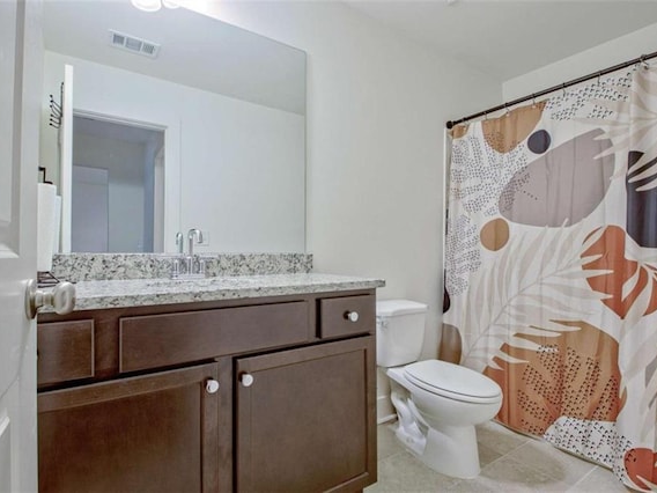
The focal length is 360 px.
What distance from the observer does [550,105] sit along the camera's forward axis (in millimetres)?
2027

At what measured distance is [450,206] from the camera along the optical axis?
7.94 feet

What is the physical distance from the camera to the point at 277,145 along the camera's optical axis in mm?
1846

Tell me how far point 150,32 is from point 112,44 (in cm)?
17

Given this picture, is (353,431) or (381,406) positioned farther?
(381,406)

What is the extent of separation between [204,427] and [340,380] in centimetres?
50

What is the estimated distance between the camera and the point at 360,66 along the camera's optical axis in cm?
210

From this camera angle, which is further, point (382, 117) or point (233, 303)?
point (382, 117)

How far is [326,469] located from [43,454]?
34.0 inches

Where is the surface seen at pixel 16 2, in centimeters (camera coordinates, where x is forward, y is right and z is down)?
(45, -40, -31)

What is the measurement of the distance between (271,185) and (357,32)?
105 cm

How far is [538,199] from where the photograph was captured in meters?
2.06

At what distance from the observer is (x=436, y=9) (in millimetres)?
2059

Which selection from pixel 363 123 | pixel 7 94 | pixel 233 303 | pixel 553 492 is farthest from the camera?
pixel 363 123

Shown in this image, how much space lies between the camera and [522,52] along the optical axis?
2.49 metres

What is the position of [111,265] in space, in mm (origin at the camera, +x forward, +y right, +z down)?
(1371, -838, 74)

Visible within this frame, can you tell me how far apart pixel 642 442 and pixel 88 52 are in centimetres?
279

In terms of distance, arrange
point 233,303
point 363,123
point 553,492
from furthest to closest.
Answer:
point 363,123 > point 553,492 > point 233,303

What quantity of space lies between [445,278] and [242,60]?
1.76 m

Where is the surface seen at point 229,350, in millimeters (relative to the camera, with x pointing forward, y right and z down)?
(1089, -300, 313)

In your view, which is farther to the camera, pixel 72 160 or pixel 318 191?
pixel 318 191

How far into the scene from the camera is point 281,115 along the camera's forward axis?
1866mm

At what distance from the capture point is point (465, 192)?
2.35 m
